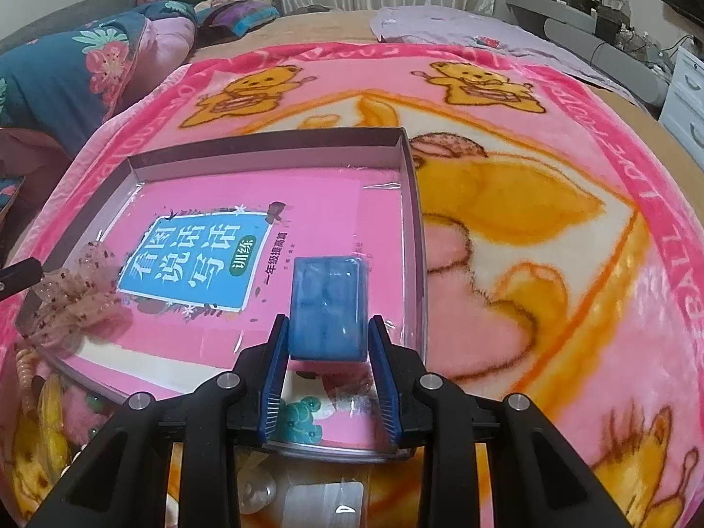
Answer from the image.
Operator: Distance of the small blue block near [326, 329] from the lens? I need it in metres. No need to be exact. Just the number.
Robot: 0.11
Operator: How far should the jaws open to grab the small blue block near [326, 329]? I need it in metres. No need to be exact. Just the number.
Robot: 0.03
